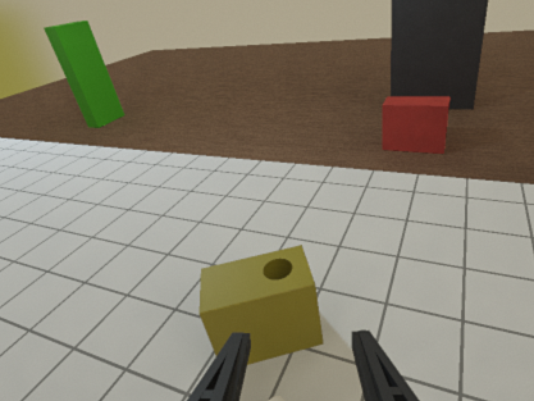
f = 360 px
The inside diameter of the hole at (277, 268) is 0.02 m.
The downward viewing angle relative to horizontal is 32°.
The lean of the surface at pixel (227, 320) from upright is 0°.
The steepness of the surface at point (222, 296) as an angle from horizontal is 0°.
